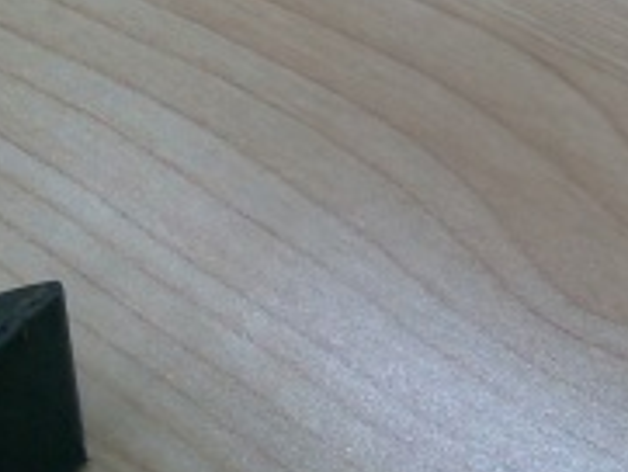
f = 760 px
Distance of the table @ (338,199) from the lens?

113 mm

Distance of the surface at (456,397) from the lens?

97 mm

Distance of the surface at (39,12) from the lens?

136 mm

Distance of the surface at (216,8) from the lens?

133 mm

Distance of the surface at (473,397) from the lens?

97 mm

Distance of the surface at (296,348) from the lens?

102 mm

